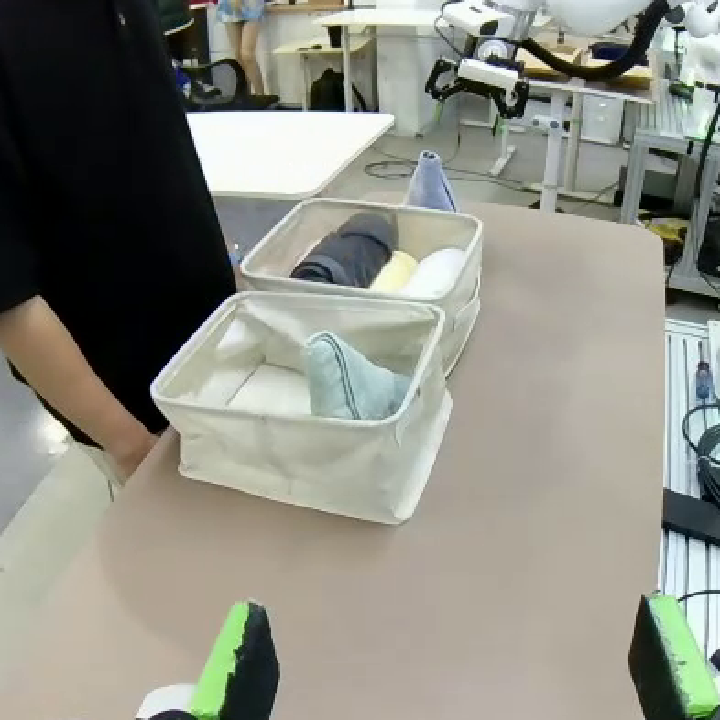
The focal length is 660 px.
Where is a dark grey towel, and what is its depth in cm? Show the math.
Pixel: (352, 255)
Endpoints: (328, 236), (372, 280)
Apparent span = sqrt((372 - 328)^2 + (280 - 236)^2) = 62 px
Actual span ≈ 8.3 cm
Distance = focal length * actual span / apparent span = 660 * 8.3 / 62 = 88.4 cm
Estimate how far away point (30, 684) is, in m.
0.53
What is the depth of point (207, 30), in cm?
392.1
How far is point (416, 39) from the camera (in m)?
3.71
